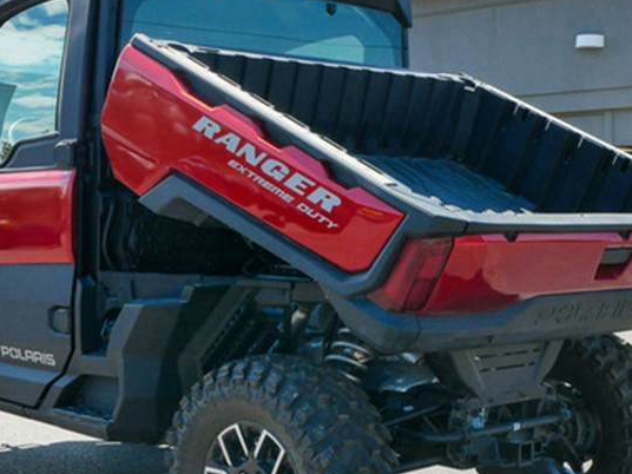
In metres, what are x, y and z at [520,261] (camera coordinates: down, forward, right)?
(0.08, 3.97, 0.64)

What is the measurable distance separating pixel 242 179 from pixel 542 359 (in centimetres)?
133

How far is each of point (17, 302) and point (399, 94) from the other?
190 centimetres

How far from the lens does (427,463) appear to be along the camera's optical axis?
455cm

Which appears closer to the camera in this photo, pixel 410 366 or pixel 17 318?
pixel 410 366

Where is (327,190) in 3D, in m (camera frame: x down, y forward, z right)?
(-0.15, 3.94, 0.03)

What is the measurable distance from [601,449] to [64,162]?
2527 millimetres

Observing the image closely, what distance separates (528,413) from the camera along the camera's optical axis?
489 centimetres

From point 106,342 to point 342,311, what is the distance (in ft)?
4.80

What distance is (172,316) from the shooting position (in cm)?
478

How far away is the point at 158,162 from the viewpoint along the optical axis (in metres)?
4.49

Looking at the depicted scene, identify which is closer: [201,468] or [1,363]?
[201,468]

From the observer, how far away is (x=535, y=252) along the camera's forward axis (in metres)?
4.00

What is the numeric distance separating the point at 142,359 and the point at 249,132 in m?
1.14

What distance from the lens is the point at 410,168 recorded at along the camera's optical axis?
5.45m

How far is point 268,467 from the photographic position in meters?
4.27

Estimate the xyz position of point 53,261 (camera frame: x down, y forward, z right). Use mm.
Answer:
(100, 5185, -1092)

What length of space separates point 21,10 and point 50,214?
1067mm

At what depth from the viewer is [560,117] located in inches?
923

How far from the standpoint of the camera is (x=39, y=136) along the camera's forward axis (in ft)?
17.6
